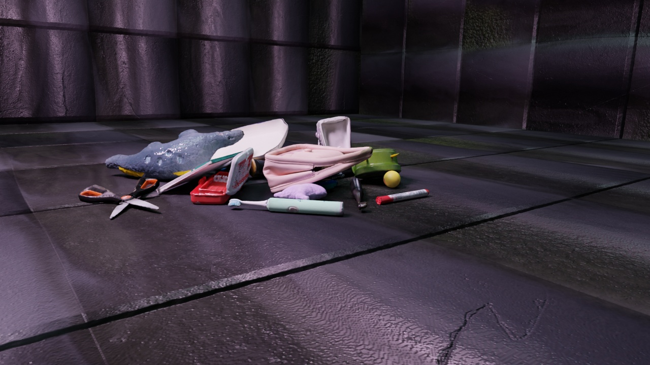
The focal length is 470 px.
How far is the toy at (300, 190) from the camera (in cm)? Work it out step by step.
Edges: (273, 194), (326, 193)
True size ≈ 10.8 cm
Size in pixels = √((326 − 273)² + (194 − 193)²) = 53 px
Depth = focal length × true size / size in pixels = 470 × 10.8 / 53 = 95.8 cm
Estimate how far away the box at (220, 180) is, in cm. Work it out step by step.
Edges: (191, 200), (252, 159)
True size ≈ 16.1 cm
Size in pixels = √((252 − 191)² + (200 − 159)²) = 73 px
Depth = focal length × true size / size in pixels = 470 × 16.1 / 73 = 103.7 cm
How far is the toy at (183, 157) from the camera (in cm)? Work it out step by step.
Edges: (105, 164), (243, 133)
True size ≈ 35.5 cm
Size in pixels = √((243 − 105)² + (164 − 133)²) = 141 px
Depth = focal length × true size / size in pixels = 470 × 35.5 / 141 = 118.3 cm
